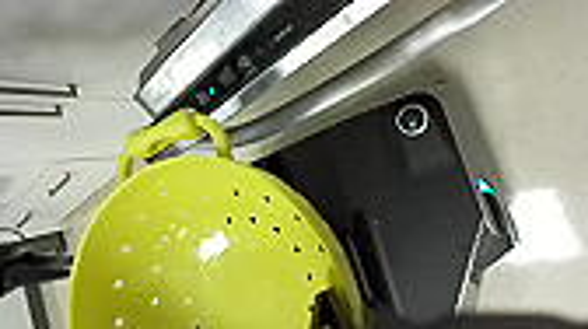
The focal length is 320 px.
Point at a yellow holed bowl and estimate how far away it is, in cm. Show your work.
Location: (169, 281)
Edge pixels: (82, 243), (337, 243)
Size in the image = 337 − 82 = 255 px
Actual size ≈ 12.4 cm
Depth = focal length × actual size / size in the image = 320 × 12.4 / 255 = 15.6 cm
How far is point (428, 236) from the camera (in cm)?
54.7
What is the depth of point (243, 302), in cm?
17.1
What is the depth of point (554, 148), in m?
0.68
